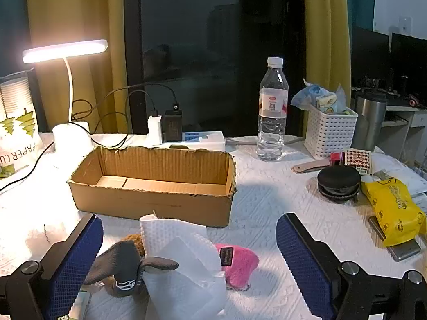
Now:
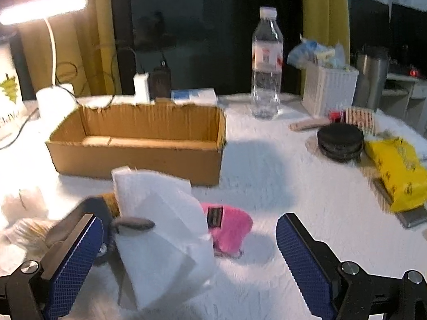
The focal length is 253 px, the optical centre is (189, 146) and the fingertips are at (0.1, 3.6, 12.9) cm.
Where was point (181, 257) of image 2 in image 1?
[199, 291]
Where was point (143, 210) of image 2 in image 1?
[167, 252]
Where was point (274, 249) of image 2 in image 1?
[276, 282]
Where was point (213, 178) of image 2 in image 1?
[223, 221]
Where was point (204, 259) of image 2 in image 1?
[218, 293]
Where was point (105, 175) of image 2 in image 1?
[124, 215]
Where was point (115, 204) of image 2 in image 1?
[141, 246]
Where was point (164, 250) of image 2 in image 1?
[185, 285]
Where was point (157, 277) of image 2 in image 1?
[178, 308]
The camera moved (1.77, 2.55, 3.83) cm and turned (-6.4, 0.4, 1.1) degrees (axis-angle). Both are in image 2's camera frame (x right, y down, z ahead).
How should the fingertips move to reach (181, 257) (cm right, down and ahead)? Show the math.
In image 1: (199, 291)
Lens distortion: too large to triangulate
Depth: about 19.3 cm
Right of the camera: about -0.7 cm
Down from the camera: about 9.1 cm
From the fingertips = (right, down, depth) - fingertips = (-0.7, 9.1, 19.3) - (0.1, 3.6, 12.9) = (-0.8, 5.5, 6.4) cm
If I closed now, would that point be between the fingertips? no
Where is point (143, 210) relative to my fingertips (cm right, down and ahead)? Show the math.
In image 1: (167, 252)
Lens distortion: small
With the camera's turn undone = (167, 252) rotated by (6.4, -0.4, -1.1) degrees = (168, 221)
Shift in x = 168 - 143 = 25 px
Pixels from centre = 168 - 189 = -21 px
Depth = (focal length * move right - pixels from centre * move ahead) / shift = (253 * 1.77 - (-21) * 3.83) / 25 = (447.81 - (-80.43)) / 25 = 528.24 / 25 = 21.1 cm
Right of the camera: about -4.0 cm
Down from the camera: about 5.5 cm
From the fingertips = (right, down, depth) - fingertips = (-4.0, 5.5, 21.1) - (0.1, 3.6, 12.9) = (-4.1, 1.9, 8.2) cm
If I closed now, would that point be between the fingertips? no
